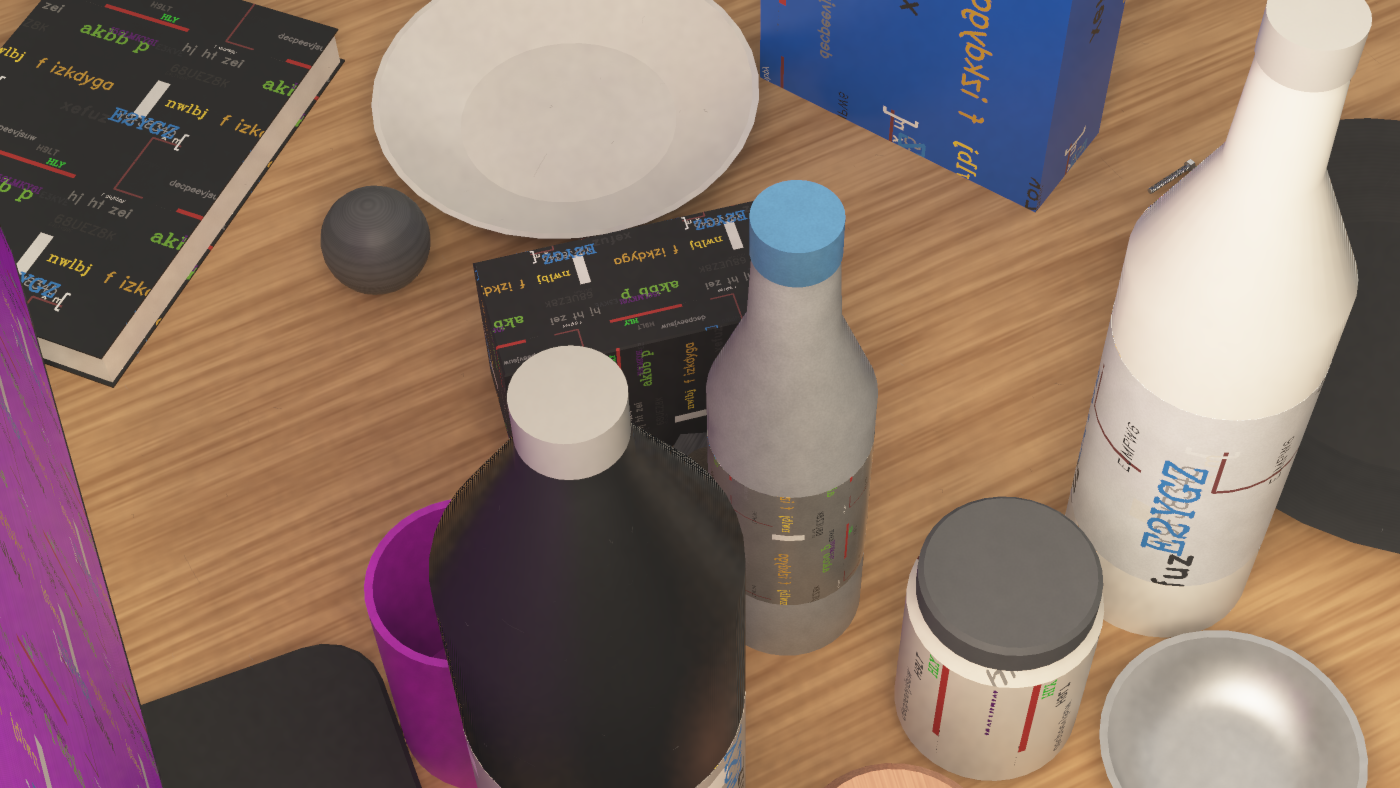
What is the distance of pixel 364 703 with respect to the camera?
0.805m

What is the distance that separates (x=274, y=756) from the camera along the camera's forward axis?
0.793m

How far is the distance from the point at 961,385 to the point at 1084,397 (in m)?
0.052

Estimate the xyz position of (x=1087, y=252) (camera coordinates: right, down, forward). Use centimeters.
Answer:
(17.4, -6.4, 94.2)

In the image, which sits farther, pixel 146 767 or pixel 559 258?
pixel 559 258

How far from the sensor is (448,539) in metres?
0.571

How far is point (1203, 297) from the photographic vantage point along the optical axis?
0.672m

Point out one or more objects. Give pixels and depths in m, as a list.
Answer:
- bottle (795,426): 0.705 m

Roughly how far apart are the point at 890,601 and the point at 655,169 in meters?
0.247

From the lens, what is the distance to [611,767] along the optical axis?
590mm

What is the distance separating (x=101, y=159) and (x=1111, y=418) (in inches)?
19.01

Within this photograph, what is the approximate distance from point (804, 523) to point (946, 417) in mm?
163

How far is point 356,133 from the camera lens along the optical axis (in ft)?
3.253

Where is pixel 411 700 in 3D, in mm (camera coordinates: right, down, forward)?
(-103, 109, 748)

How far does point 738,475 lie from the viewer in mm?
733

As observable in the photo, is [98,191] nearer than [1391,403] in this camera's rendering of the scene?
No

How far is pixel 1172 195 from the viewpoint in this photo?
685 mm

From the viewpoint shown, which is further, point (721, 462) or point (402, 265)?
point (402, 265)
